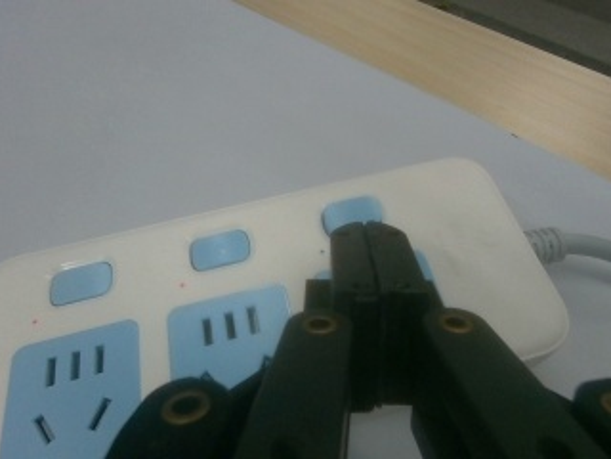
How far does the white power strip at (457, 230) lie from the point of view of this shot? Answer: Roughly 12.9 centimeters.
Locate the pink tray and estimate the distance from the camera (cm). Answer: Not visible.
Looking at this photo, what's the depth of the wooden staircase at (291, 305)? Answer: Not visible.
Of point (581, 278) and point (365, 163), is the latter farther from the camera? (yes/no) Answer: Yes.
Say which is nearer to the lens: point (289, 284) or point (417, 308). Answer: Point (417, 308).
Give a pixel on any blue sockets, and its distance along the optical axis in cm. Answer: (71, 381), 11.3 centimeters
